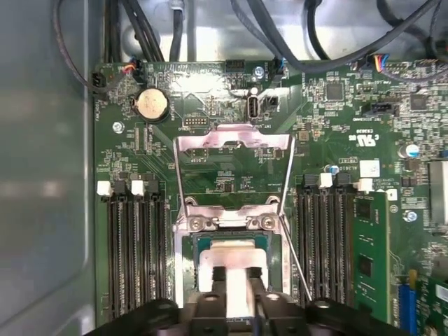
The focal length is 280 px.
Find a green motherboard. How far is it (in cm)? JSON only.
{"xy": [361, 129], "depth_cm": 18.8}
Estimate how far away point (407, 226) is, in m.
0.186
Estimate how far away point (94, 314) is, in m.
0.180
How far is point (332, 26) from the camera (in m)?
0.202
